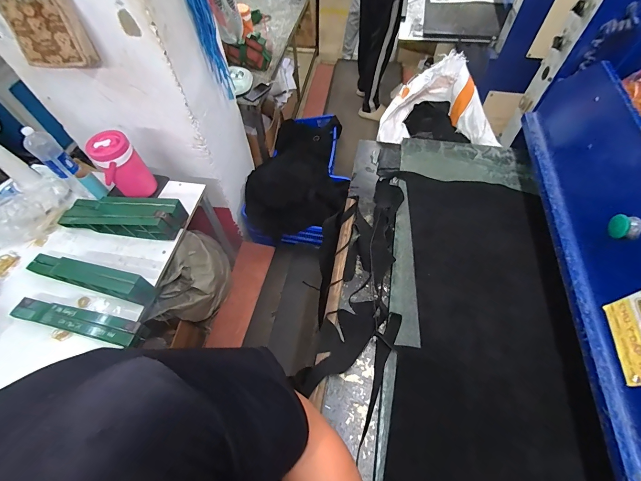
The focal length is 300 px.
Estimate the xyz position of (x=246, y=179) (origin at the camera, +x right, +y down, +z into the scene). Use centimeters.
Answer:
(-46.1, -38.4, 189.9)

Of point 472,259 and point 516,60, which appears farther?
point 516,60

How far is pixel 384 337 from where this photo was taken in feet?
2.12

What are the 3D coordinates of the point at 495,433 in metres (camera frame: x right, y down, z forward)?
(0.314, 0.346, 0.544)

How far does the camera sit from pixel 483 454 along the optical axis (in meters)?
0.53

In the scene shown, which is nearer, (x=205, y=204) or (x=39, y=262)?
(x=39, y=262)

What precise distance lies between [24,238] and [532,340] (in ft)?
5.41

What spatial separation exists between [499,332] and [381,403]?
284 mm

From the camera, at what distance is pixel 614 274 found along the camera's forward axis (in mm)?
516

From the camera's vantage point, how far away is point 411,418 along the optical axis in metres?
0.56

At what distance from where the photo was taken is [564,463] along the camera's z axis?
507mm

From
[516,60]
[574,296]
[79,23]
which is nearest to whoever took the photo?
[574,296]

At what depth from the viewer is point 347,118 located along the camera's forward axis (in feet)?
8.10

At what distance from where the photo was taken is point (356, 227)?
2.655 ft

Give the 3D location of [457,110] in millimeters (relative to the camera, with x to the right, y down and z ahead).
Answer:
(427, -404, 945)

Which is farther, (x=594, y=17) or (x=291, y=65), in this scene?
(x=291, y=65)

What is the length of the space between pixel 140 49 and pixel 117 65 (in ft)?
0.43

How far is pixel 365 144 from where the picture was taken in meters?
1.00

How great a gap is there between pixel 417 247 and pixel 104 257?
1127 millimetres

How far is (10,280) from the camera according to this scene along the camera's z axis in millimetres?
1081

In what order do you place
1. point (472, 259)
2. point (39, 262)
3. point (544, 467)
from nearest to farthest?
point (544, 467) → point (472, 259) → point (39, 262)

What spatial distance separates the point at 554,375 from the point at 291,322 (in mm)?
1195

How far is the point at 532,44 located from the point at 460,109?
0.67 meters
